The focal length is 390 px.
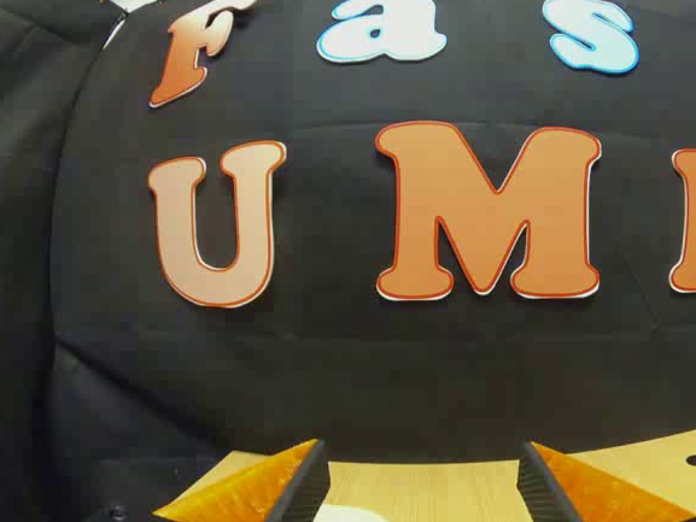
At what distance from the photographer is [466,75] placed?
1.781 feet

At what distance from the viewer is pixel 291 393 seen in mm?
631

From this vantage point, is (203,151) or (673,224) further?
(203,151)

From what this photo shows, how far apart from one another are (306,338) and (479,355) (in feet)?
0.94

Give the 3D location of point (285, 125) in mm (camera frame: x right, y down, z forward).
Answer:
(-114, -258, 615)

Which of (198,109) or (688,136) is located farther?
(198,109)

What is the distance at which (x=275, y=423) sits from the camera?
2.070 feet

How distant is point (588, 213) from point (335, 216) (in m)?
0.40

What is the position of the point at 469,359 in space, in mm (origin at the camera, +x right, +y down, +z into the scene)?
(193, 181, 579)

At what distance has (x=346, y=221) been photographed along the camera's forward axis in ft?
2.00

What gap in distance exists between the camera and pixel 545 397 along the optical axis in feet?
1.80

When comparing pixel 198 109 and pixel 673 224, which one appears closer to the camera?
pixel 673 224

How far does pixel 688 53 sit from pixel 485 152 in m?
0.48

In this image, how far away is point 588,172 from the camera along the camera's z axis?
0.50m

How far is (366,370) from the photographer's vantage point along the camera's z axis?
2.017 ft

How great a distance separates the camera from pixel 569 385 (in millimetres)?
537

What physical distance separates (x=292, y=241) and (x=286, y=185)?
10.7cm

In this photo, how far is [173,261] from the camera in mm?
663

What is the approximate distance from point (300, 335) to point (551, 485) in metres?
0.56

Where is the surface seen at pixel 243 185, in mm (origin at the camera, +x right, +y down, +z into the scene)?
(-183, -147, 634)

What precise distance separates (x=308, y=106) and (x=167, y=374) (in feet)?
1.97
